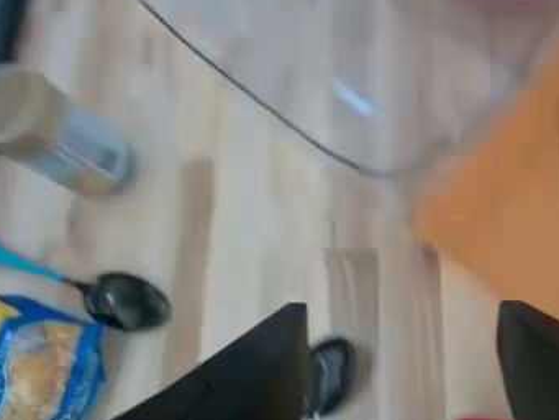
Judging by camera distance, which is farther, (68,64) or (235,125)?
(68,64)

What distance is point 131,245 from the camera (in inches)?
17.60

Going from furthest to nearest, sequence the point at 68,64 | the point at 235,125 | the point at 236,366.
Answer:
the point at 68,64
the point at 235,125
the point at 236,366

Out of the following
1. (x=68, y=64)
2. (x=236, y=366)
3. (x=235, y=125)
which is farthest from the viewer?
(x=68, y=64)

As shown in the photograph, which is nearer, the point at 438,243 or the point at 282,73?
the point at 438,243

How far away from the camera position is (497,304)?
0.33 m

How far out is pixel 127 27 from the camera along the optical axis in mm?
533

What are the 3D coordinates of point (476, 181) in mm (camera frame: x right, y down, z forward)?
(141, -21, 366)

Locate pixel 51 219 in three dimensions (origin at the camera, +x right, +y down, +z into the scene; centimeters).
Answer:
(-19.0, 0.8, 48.3)

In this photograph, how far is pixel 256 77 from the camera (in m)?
0.46

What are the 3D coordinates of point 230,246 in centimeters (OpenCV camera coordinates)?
(-3.6, 2.9, 41.6)

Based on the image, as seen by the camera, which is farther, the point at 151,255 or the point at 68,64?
the point at 68,64

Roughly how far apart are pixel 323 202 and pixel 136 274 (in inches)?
6.23

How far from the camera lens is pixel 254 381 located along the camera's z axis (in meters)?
0.07

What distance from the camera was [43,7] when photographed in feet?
1.90

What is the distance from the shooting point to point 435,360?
1.100ft

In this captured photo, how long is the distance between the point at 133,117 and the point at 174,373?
0.744 ft

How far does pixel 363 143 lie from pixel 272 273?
4.72 inches

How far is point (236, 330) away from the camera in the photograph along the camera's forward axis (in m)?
0.39

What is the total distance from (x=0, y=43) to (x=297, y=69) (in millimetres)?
305

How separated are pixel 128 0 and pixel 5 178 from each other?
0.20 m

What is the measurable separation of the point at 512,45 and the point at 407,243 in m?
0.18

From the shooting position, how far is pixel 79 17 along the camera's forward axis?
0.56 metres
